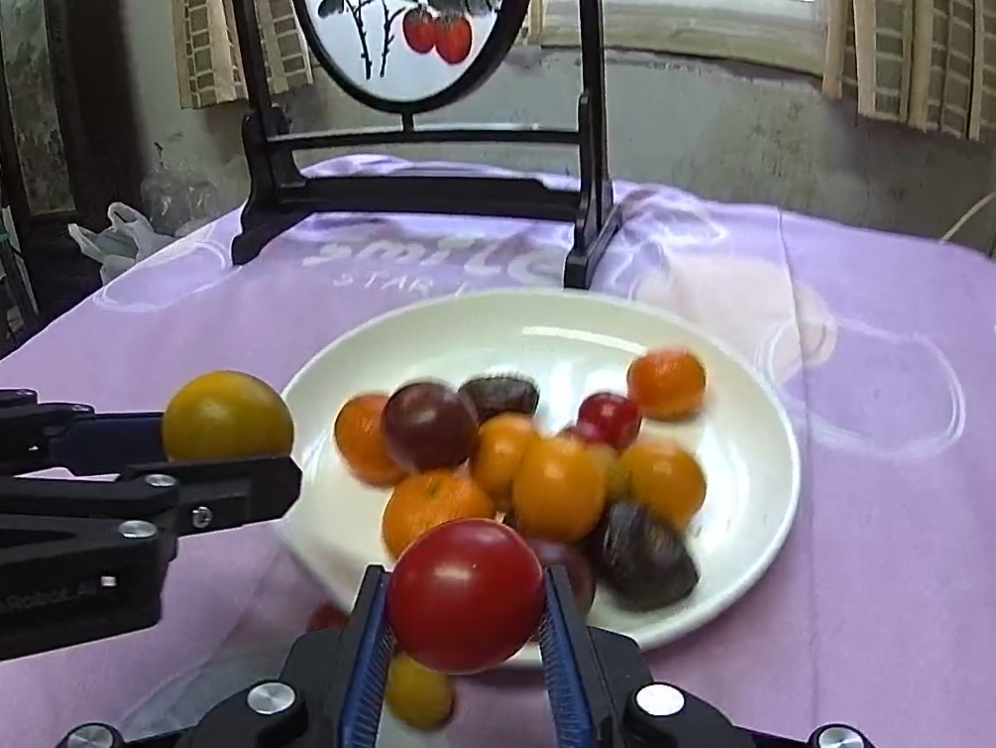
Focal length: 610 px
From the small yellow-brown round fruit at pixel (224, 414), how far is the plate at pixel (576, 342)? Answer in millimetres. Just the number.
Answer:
247
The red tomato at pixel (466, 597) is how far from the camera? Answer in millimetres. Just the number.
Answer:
102
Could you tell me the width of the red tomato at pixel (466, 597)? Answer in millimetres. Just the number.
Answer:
28
